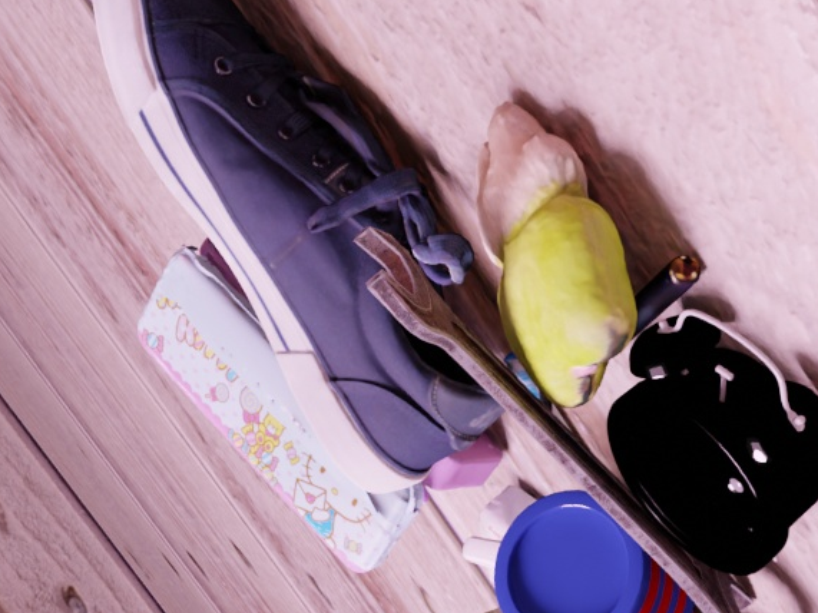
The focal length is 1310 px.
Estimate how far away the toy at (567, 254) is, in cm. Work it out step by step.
Endpoints: (509, 101), (578, 407)
Physical size ≈ 12.5 cm
Size in pixels = √((578 - 509)² + (407 - 101)²) = 314 px
Depth = focal length × physical size / size in pixels = 1310 × 12.5 / 314 = 52.1 cm
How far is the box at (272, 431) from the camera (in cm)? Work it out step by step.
Endpoints: (157, 277), (398, 541)
Physical size ≈ 20.5 cm
Size in pixels = √((398 - 157)² + (541 - 277)²) = 357 px
Depth = focal length × physical size / size in pixels = 1310 × 20.5 / 357 = 75.2 cm
